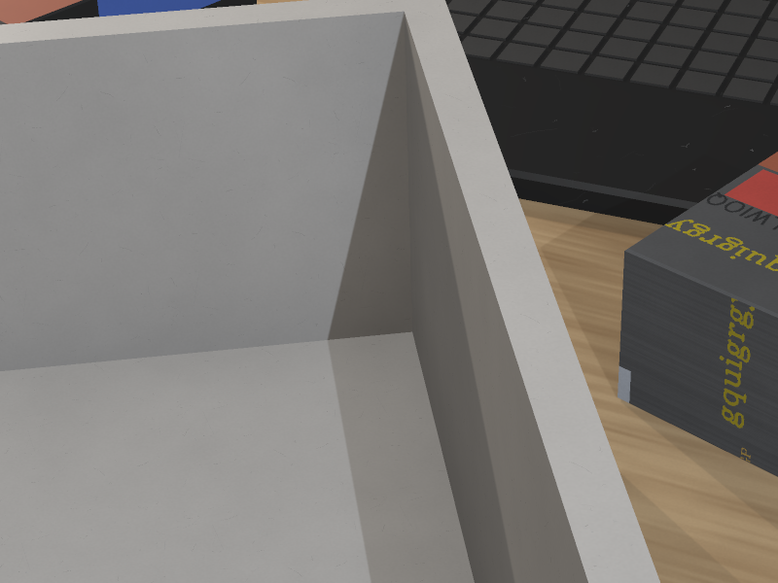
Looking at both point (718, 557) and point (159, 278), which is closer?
point (718, 557)

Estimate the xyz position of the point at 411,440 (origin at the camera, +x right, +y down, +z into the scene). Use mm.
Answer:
(7, 46, 588)

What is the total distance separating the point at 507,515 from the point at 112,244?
0.655ft

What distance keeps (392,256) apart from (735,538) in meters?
0.147

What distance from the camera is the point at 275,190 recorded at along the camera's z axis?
1.974ft

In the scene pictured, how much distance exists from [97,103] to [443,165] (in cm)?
12.3

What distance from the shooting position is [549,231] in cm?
69.5

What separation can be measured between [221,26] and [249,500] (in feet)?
0.464

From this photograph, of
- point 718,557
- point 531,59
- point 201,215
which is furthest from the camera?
point 531,59

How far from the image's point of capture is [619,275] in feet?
2.194

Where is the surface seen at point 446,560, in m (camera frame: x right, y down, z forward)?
(0.016, 0.076, 0.541)

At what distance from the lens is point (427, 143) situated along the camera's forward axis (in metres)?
0.547

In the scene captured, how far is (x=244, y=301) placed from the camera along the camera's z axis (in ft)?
2.043

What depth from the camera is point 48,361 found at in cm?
62.6

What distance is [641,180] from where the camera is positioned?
70.0cm

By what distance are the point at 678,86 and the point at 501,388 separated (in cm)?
34.1

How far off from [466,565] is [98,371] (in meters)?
0.153

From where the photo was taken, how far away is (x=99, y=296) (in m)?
0.615

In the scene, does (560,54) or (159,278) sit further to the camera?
(560,54)

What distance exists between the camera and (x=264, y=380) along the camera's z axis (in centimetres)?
61.7

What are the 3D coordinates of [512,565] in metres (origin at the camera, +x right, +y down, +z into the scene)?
(0.030, 0.065, 0.455)

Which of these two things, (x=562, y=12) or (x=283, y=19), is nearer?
(x=283, y=19)

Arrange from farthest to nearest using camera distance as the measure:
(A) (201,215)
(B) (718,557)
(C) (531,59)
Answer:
(C) (531,59) > (A) (201,215) > (B) (718,557)
